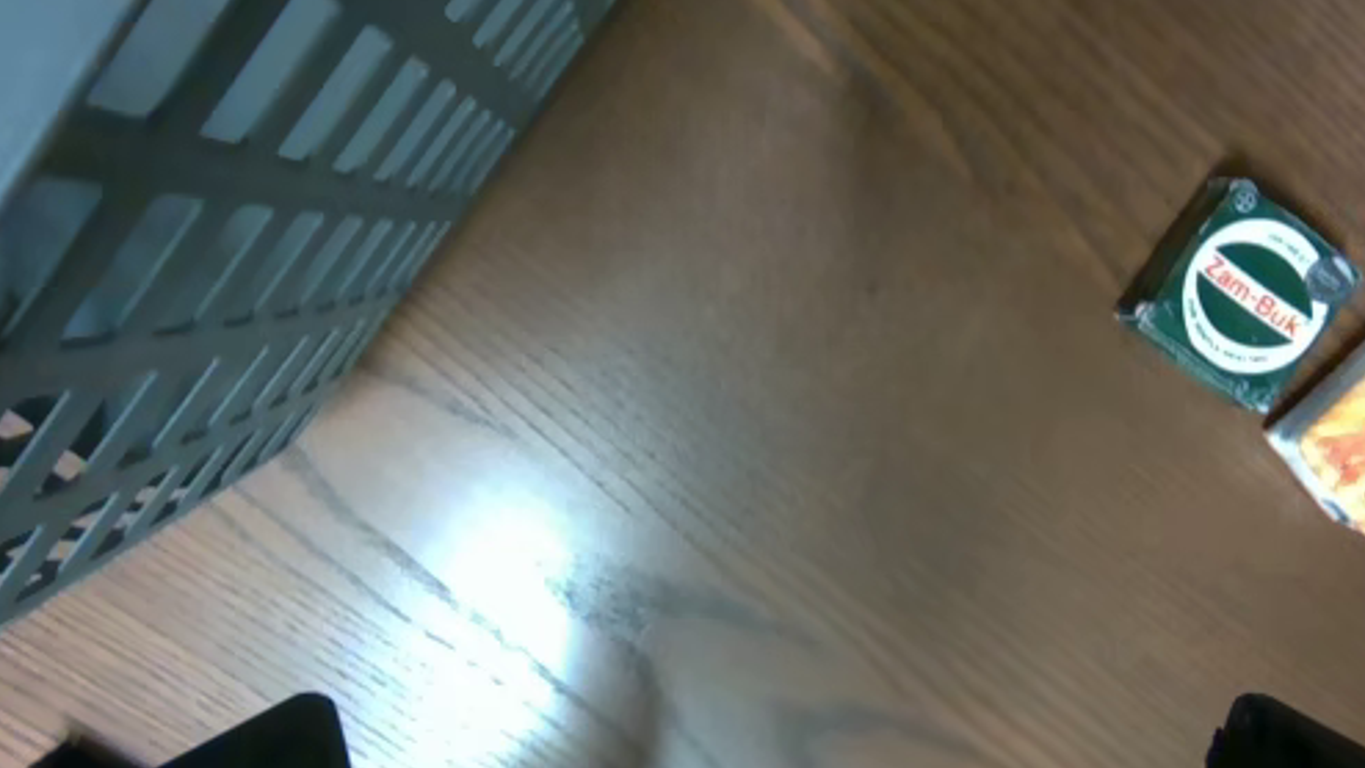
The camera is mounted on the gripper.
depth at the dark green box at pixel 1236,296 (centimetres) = 32.7
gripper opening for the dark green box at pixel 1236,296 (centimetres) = 6.6
